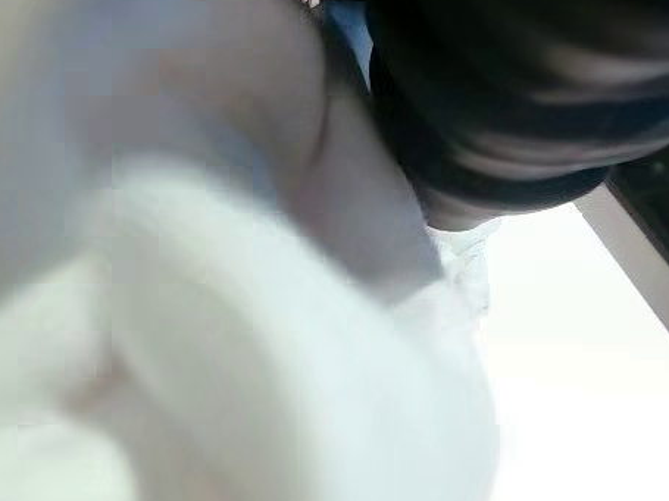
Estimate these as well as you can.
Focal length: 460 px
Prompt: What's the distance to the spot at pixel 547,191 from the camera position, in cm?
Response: About 7.6 cm.

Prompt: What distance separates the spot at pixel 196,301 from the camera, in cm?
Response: About 7.1 cm.

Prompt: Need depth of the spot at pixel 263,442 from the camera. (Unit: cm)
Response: About 7.1 cm.

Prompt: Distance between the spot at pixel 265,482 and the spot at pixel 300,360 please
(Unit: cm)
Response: About 1.9 cm.

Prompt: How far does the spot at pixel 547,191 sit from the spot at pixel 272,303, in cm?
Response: About 4.8 cm.

